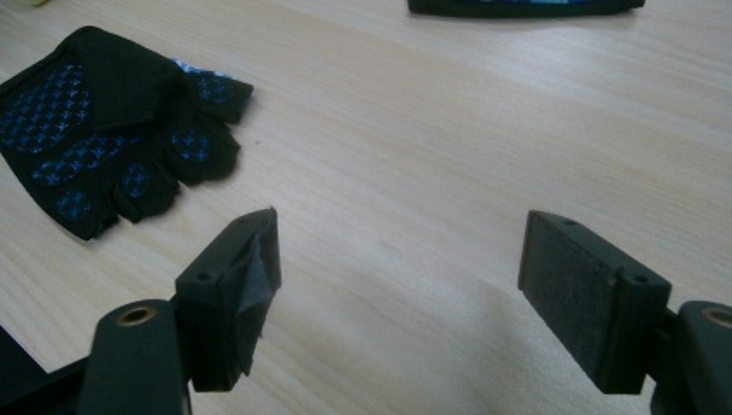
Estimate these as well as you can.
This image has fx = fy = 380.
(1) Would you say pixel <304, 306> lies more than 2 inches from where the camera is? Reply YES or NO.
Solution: YES.
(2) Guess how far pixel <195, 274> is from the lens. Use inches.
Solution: 2.5
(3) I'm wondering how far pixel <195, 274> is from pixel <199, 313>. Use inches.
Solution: 0.3
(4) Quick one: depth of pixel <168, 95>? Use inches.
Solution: 6.5
